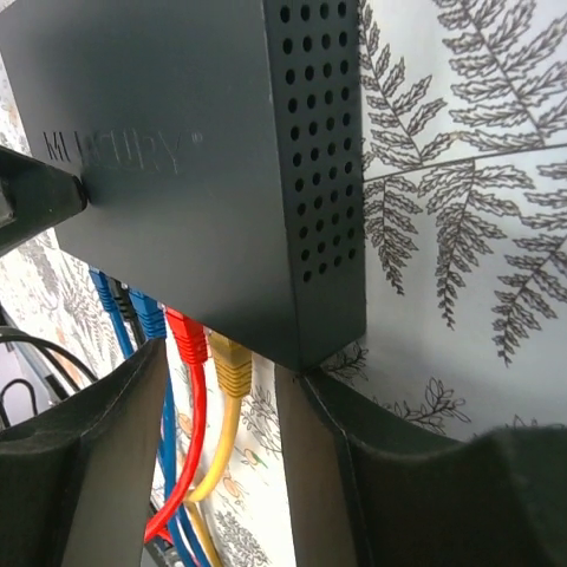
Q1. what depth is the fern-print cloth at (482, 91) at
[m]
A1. Roughly 0.078 meters.

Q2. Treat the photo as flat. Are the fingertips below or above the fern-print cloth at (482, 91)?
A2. In the photo, the fingertips are below the fern-print cloth at (482, 91).

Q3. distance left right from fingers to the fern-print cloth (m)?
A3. Approximately 0.045 meters right.

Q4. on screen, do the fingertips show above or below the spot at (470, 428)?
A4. In the image, the fingertips are above the spot at (470, 428).

